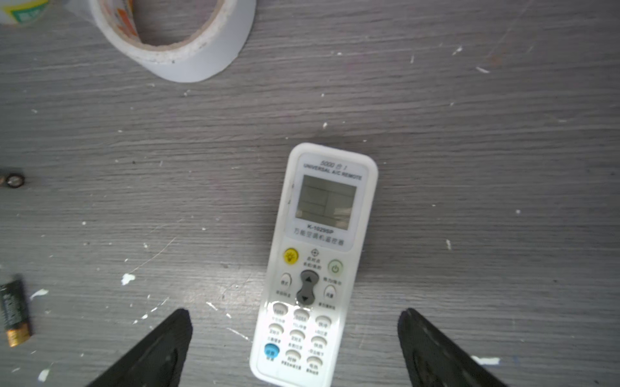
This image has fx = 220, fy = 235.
Operator: If the camera were pointing due south, would the white tape roll be east or west of the remote control?
Robot: East.
Operator: If you cut out the remote control and the white tape roll and pasted them in a row reversing their left-to-right order, which would be leftmost, the white tape roll or the remote control?
Robot: The remote control.
Operator: Using the usual image convention with the origin at the top-left corner, which has a smaller row index: the remote control or the white tape roll?
Robot: The white tape roll.
